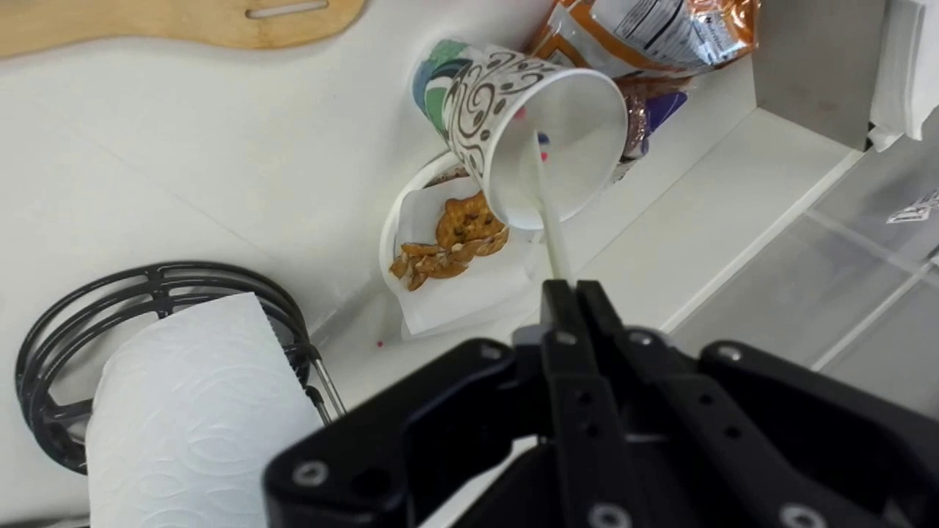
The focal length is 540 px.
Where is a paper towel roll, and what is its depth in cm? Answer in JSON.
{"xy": [199, 411], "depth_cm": 25.6}
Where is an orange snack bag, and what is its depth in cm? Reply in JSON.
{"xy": [652, 34], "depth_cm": 32.4}
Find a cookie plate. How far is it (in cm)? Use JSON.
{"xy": [390, 234], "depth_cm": 37.4}
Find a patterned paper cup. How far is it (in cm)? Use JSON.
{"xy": [477, 109], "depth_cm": 26.2}
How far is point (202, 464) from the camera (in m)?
0.239
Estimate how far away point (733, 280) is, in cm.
48.3
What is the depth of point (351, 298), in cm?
40.9
